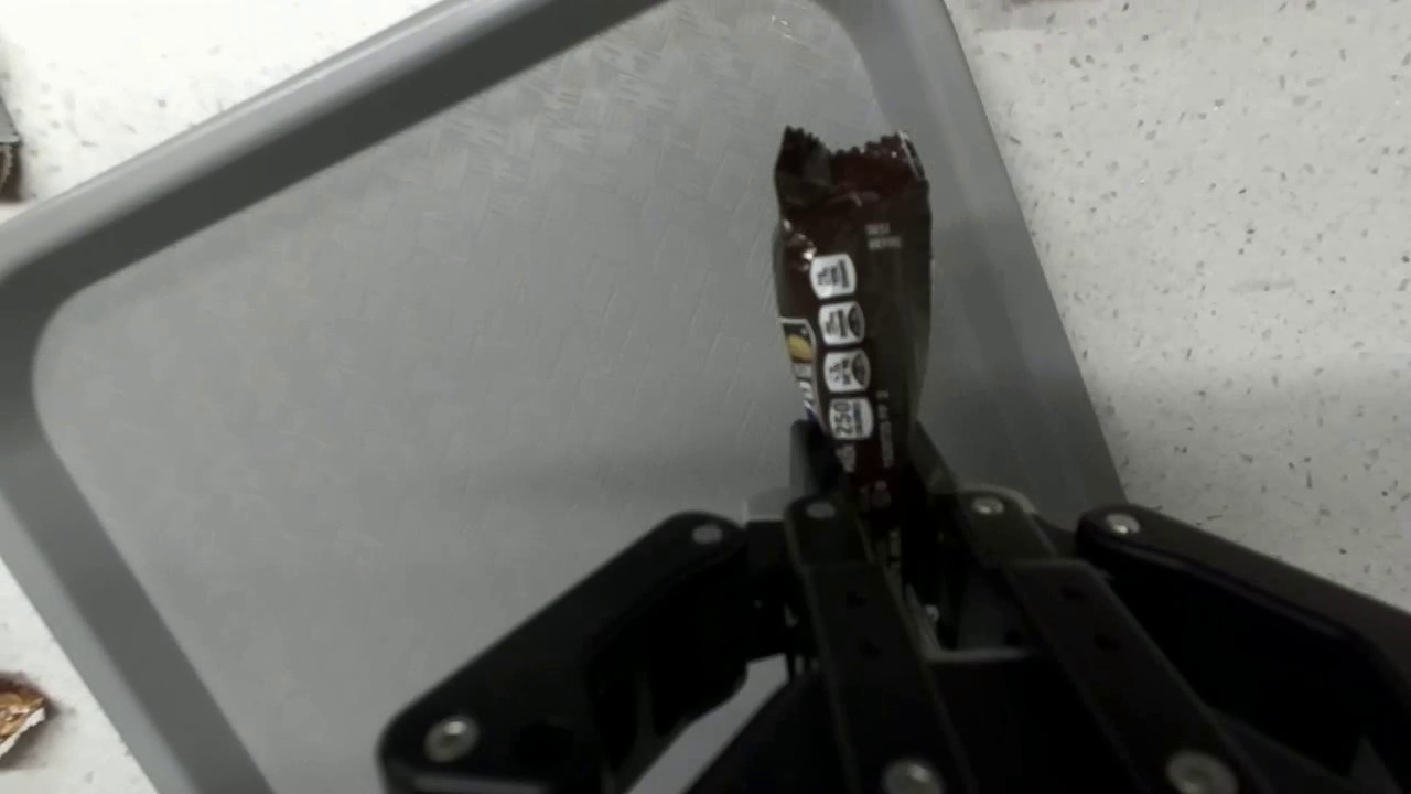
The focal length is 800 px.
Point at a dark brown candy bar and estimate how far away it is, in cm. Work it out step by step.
Pixel: (854, 205)
Endpoints: (782, 322), (929, 322)
Size in the image = 929 - 782 = 147 px
Physical size ~ 2.6 cm
Depth = focal length * physical size / size in the image = 800 * 2.6 / 147 = 14.1 cm
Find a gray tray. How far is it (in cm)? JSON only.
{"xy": [394, 367], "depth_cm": 23.8}
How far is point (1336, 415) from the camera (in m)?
0.241
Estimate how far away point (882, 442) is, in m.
0.142
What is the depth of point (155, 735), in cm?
24.8
